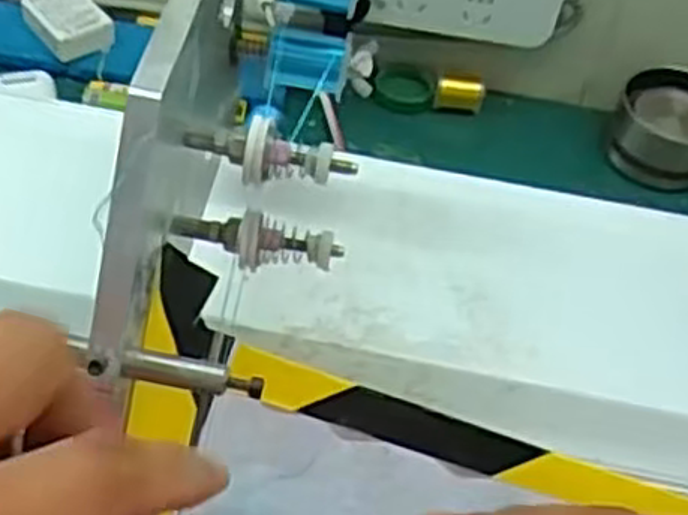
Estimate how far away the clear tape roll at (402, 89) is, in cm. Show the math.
Endpoints: (372, 89), (433, 89)
True size ≈ 4.2 cm
Apparent size = 433 − 372 = 61 px
Focal length ≈ 1000 px
Depth = focal length × true size ÷ apparent size = 1000 × 4.2 ÷ 61 = 68.9 cm
